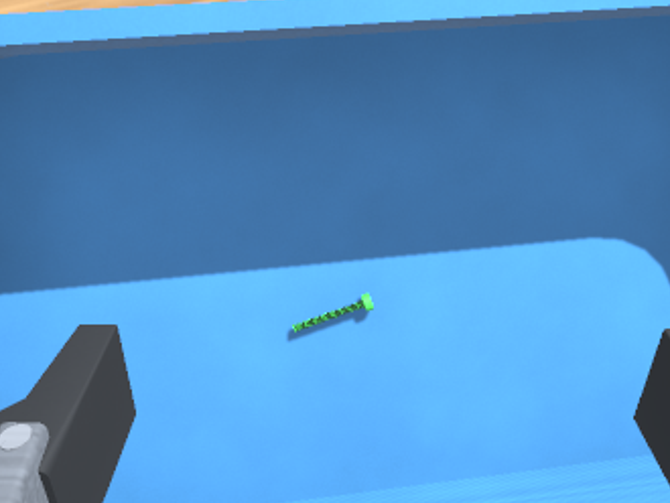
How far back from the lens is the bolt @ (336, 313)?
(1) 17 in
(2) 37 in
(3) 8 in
(3)
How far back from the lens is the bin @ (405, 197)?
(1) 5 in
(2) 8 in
(2)
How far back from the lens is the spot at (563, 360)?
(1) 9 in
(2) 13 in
(1)
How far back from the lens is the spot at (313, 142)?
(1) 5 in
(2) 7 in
(2)
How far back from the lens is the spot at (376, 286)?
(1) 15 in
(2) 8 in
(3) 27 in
(2)
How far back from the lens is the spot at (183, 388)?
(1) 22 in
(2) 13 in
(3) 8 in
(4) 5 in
(3)
